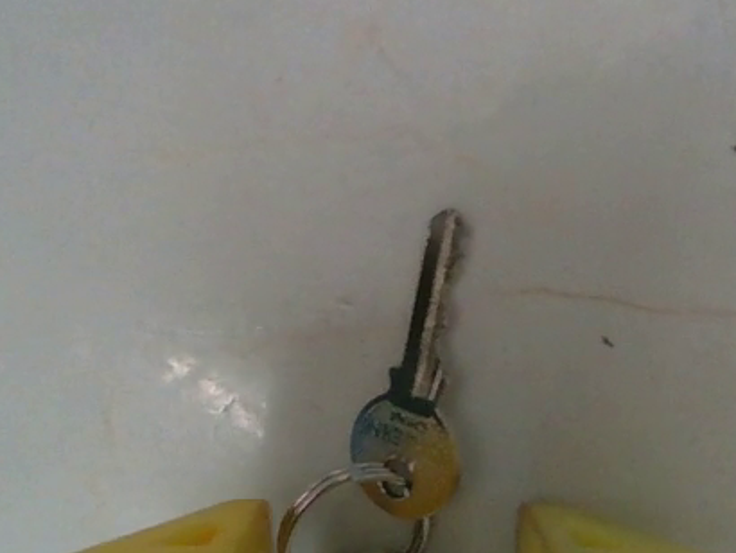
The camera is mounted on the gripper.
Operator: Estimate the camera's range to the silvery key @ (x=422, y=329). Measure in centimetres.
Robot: It's about 9.1 centimetres away.
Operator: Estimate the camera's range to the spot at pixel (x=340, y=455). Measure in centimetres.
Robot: It's about 9.9 centimetres away.
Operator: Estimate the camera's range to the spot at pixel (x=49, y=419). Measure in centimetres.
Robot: It's about 11.0 centimetres away.
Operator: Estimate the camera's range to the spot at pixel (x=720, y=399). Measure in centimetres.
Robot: It's about 8.5 centimetres away.
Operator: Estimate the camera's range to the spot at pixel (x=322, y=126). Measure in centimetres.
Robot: It's about 9.2 centimetres away.
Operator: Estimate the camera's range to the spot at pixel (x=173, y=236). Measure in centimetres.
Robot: It's about 10.0 centimetres away.
